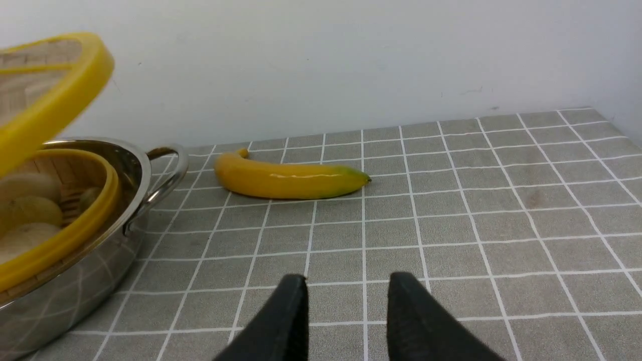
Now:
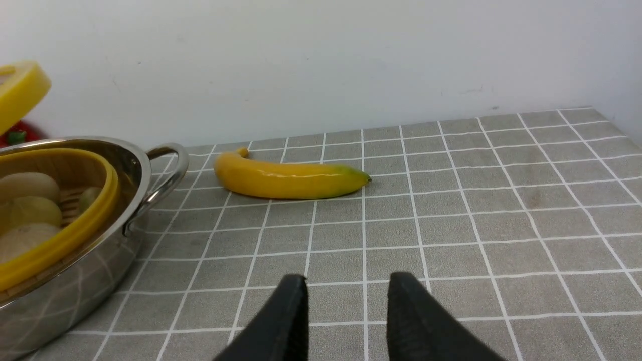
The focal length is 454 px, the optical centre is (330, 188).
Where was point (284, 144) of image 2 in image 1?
[284, 144]
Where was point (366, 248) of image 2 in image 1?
[365, 248]
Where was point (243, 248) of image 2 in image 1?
[243, 248]
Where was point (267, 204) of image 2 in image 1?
[267, 204]
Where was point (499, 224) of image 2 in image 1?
[498, 224]
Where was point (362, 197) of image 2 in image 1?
[362, 197]
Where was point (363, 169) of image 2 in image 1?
[363, 169]
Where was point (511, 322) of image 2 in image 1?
[511, 321]
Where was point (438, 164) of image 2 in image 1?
[438, 164]
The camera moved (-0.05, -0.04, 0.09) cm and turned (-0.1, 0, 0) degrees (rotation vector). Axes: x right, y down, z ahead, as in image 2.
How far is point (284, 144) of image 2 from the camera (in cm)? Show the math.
Match in image 1: (284, 144)
Lens distortion: small
Corrected for the turn = (284, 144) rotated by (0.1, 0, 0) degrees = (284, 143)
Parallax in y = 143 - 144 = -1 px, too small to triangulate
Estimated depth ≈ 56.0 cm
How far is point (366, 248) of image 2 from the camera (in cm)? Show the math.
Match in image 1: (365, 248)
Lens distortion: small
Corrected for the turn = (365, 248) rotated by (0.1, 0, 0) degrees = (365, 247)
Parallax in x = 365 - 366 = -1 px, too small to triangulate
Estimated depth ≈ 38.8 cm
